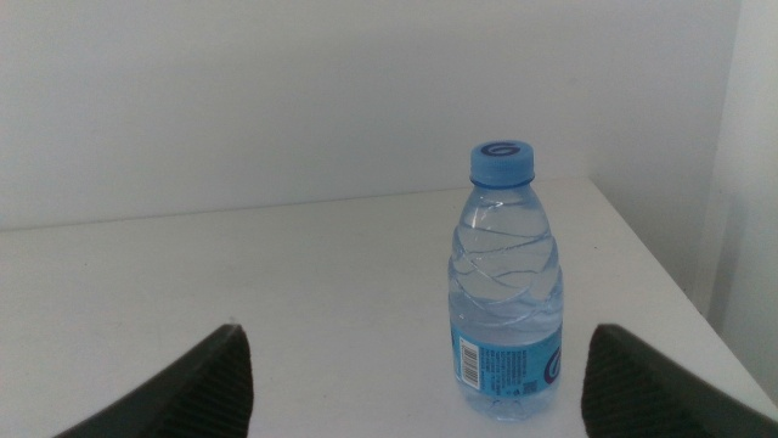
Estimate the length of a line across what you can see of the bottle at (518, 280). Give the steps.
Real size: about 5.9 cm
Edges: (449, 280), (562, 280)
Size in the image = 562 - 449 = 113 px
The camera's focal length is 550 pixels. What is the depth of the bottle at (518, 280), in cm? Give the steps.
Depth = focal length * real size / size in the image = 550 * 5.9 / 113 = 28.7 cm
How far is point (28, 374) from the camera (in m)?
0.401
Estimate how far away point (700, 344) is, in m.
0.365
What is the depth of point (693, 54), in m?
0.563
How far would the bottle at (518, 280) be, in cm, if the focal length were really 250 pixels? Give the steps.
Depth = focal length * real size / size in the image = 250 * 5.9 / 113 = 13.1 cm
